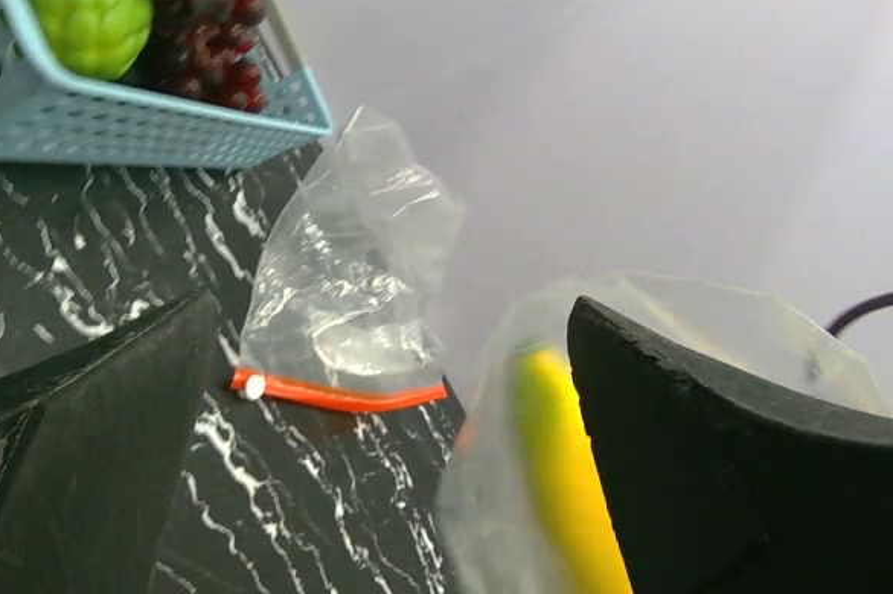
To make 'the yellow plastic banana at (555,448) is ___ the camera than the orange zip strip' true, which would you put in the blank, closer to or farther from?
Closer to
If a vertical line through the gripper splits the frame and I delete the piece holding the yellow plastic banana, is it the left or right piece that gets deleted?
Right
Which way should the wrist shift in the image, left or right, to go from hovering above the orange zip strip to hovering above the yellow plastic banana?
Right
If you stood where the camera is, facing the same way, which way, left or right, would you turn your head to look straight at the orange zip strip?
Left
